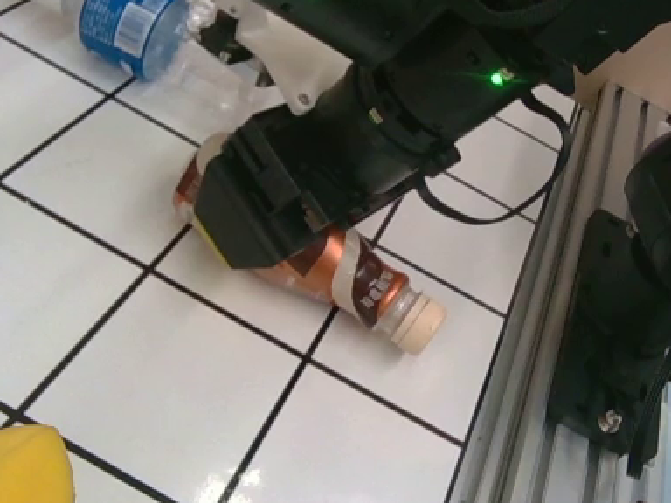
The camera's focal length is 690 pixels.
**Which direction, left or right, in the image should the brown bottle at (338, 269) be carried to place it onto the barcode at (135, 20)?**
left

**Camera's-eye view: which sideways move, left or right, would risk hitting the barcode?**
left

